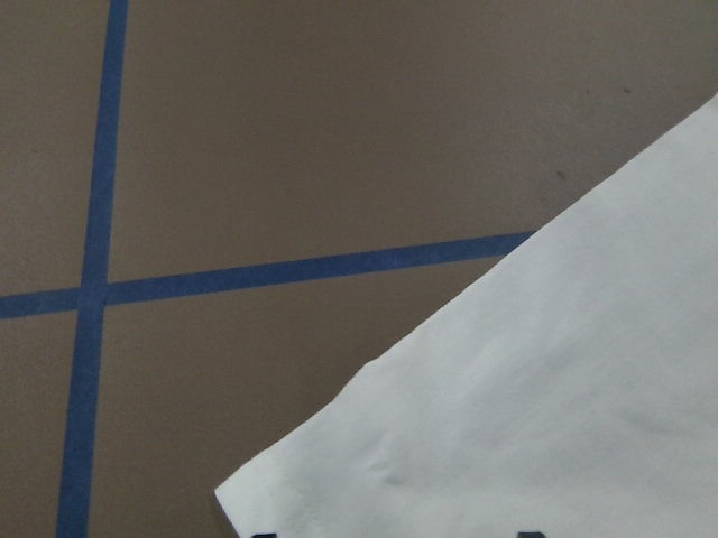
In terms of distance to the camera, which is greater: the spot at (487,272) or the spot at (137,37)?
spot at (137,37)
I'm wondering how far the spot at (487,272) is from the spot at (40,303). Give it in centimeters.
17.7
Would you say the spot at (585,87) lies more than 10 cm from where the camera is? Answer yes or no.
yes
How far is the spot at (40,303) from where the picture was taken? Give it in centimeters.
20.3
Judge whether the spot at (617,334) lies more than 10 cm away from the camera. Answer yes or no.
yes
